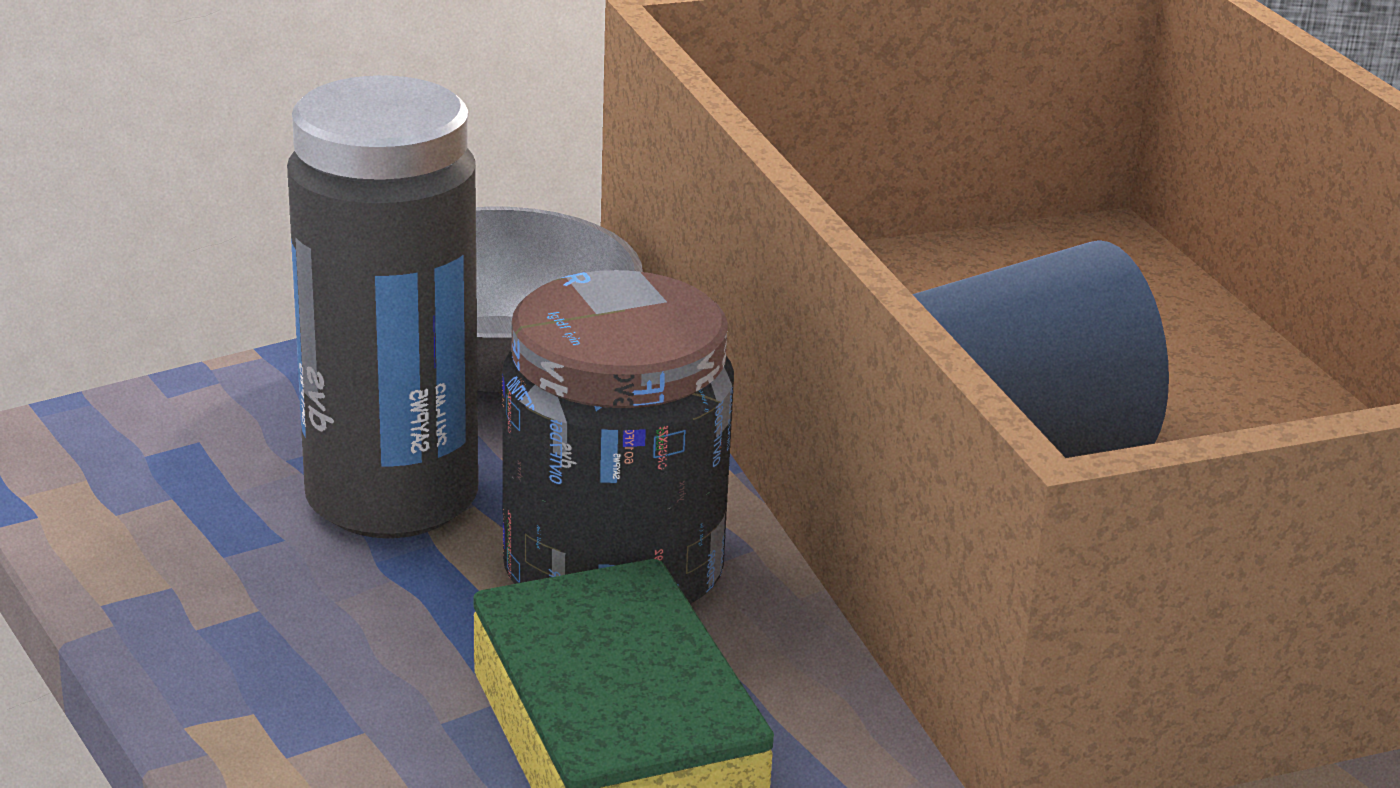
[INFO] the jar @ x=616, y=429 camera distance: 70.1 cm
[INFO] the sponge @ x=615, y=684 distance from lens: 66.5 cm
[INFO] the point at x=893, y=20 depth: 94.6 cm
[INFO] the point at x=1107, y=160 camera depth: 101.9 cm
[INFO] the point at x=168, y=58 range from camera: 121.4 cm
